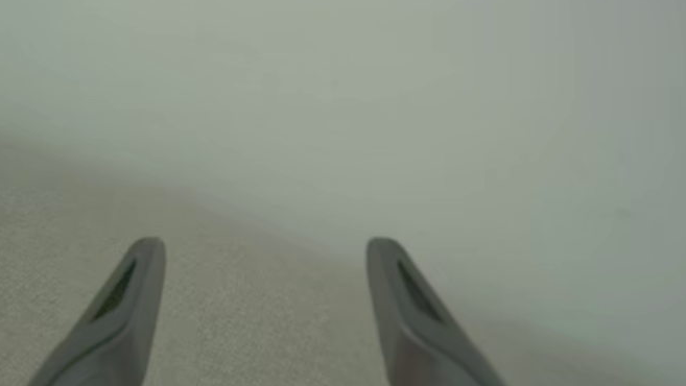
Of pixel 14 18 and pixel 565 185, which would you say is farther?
pixel 14 18

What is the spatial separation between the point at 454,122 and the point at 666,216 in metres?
0.201

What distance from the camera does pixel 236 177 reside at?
0.600 m

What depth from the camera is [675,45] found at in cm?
43.8

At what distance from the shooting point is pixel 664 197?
0.488m

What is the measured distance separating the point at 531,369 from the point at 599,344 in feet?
0.683

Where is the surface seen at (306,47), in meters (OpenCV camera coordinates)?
(-0.038, -0.145, 0.514)

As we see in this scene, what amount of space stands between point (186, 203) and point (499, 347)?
0.405 metres

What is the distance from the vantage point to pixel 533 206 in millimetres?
524

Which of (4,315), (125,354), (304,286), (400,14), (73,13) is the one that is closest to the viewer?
(125,354)

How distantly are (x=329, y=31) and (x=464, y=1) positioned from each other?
0.121 m

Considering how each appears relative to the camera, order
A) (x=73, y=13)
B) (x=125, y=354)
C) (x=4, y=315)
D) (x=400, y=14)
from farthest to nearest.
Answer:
(x=73, y=13), (x=400, y=14), (x=4, y=315), (x=125, y=354)

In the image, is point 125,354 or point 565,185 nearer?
point 125,354

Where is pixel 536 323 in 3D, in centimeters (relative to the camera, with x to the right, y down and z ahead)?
(20.5, 14.1, 57.8)

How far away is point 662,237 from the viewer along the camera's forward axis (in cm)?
50.3

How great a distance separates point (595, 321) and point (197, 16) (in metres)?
0.519

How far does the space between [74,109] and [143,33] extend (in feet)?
0.524

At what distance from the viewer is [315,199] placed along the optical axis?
23.02 inches

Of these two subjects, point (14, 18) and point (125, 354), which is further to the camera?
point (14, 18)

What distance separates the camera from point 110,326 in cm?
7.8

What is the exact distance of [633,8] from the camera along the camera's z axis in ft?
1.427

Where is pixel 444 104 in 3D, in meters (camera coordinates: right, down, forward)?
(0.092, -0.083, 0.504)

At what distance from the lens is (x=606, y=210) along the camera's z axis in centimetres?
50.7
